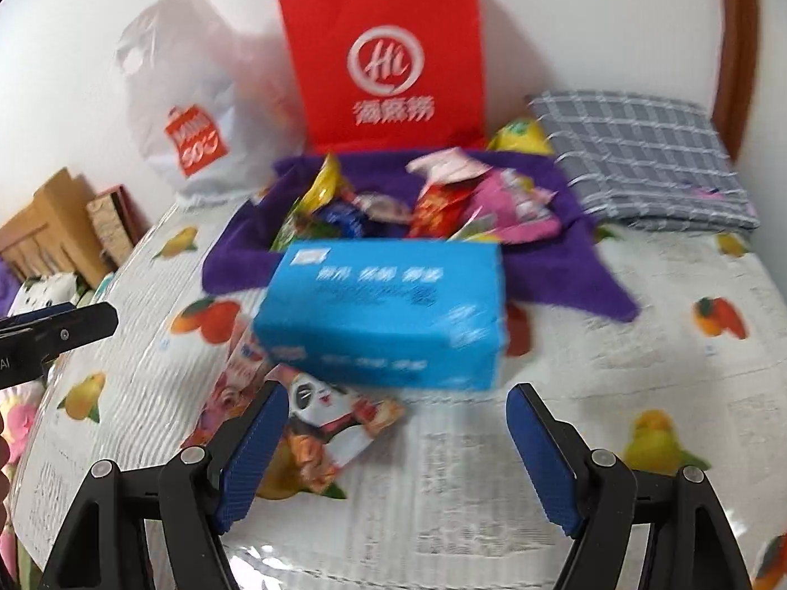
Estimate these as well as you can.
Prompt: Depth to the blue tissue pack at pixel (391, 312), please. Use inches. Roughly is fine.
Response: It's about 8 inches away.

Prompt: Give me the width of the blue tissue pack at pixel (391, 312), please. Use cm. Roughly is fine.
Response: Looks like 10 centimeters.

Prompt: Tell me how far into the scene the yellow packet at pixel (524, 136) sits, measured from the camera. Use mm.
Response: Maybe 386 millimeters.

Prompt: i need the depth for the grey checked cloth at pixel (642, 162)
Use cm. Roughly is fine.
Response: The depth is 34 centimeters.

